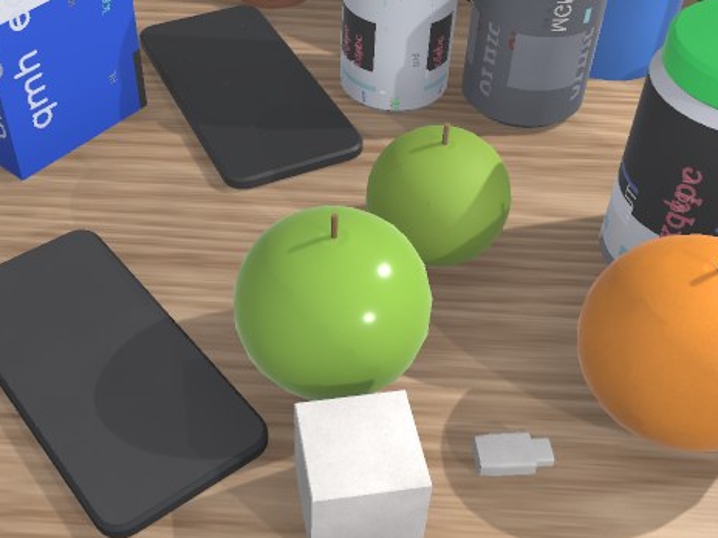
the plug seen at column 511, row 453 depth (cm)	37
spatial distance the block seen at column 361, row 475 to the plug seen at column 511, row 453 (cm)	7
camera depth of the block seen at column 361, row 475 (cm)	32
point column 169, row 54 vs point column 194, row 336 nearer	point column 194, row 336
straight-line distance point column 169, row 317 to point column 499, row 78 (cm)	22
3D dist point column 669, row 274 to point column 418, row 265 (cm)	9
shallower of point column 499, row 78 and point column 669, row 274	point column 669, row 274
